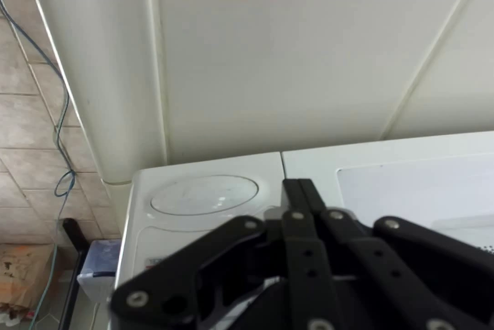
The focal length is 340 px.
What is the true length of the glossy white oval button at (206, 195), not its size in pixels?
0.064 m
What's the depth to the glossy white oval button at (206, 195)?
0.197 m
